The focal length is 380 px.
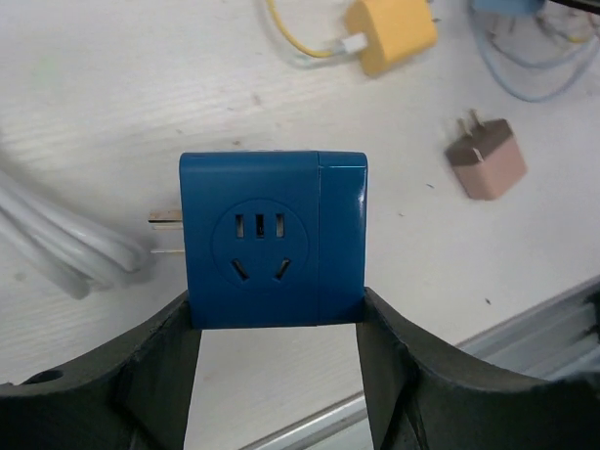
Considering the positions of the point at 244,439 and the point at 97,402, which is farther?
the point at 244,439

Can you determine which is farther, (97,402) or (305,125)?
(305,125)

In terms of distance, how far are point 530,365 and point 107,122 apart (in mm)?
366

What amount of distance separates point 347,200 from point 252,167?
0.104 ft

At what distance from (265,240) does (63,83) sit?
6.04 inches

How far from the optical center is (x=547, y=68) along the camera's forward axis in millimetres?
303

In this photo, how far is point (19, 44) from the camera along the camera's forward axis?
0.189m

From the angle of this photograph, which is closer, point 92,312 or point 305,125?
point 92,312

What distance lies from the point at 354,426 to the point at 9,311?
223 mm

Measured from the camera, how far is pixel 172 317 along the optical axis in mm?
111

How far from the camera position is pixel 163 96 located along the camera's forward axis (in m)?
0.212

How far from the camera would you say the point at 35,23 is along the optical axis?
0.190 m

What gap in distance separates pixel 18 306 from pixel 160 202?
0.294ft

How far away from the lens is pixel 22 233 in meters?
0.162

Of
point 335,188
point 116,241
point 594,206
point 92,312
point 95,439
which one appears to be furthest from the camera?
point 594,206

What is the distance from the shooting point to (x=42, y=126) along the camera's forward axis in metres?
0.194

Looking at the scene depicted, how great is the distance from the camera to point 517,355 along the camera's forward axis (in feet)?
1.027

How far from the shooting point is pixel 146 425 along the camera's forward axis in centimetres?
8.8

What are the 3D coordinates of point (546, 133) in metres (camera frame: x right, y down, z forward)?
(0.202, -0.075, 0.308)

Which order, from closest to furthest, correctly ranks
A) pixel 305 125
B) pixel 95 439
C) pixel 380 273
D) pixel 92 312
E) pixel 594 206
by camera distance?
pixel 95 439
pixel 92 312
pixel 305 125
pixel 380 273
pixel 594 206

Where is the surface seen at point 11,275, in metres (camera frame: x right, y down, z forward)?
(-0.148, 0.026, 0.194)

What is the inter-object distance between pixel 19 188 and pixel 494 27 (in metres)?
0.322

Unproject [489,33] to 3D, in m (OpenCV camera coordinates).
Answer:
(0.141, -0.142, 0.282)
